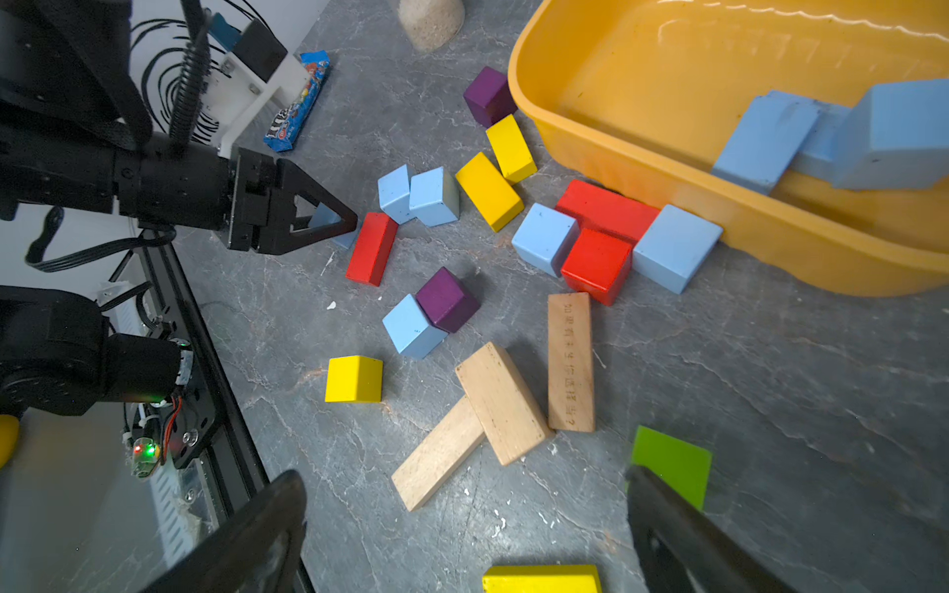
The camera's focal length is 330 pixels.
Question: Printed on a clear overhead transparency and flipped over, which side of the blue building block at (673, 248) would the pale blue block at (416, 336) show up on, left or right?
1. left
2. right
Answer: 2

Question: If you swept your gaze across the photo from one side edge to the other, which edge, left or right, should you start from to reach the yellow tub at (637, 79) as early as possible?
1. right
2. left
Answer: 1

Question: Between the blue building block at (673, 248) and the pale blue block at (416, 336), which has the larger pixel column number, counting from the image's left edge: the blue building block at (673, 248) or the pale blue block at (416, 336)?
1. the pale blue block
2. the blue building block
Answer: 2

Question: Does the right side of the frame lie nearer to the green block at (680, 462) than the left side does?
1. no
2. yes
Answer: 2

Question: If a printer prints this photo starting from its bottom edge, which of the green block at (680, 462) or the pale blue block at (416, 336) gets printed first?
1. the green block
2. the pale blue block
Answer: 1

